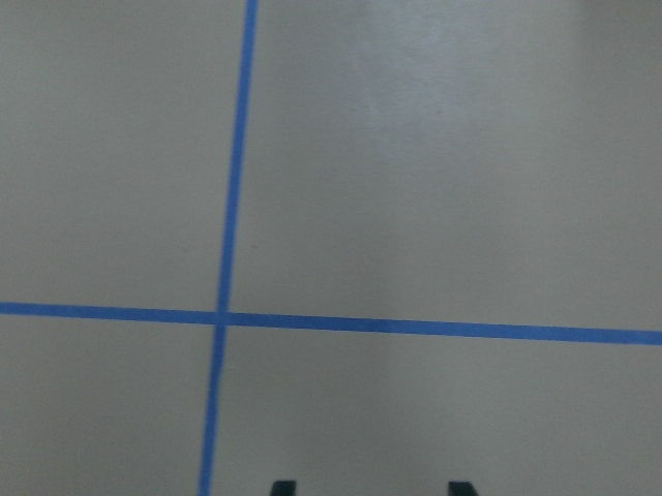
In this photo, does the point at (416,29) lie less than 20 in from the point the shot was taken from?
Yes
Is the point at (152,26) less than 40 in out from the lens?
Yes
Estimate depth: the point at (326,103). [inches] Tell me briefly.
Close to 15.0 in.
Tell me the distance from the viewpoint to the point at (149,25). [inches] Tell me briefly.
I'd estimate 15.9 in.
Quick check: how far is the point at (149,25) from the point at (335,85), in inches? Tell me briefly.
6.7 in
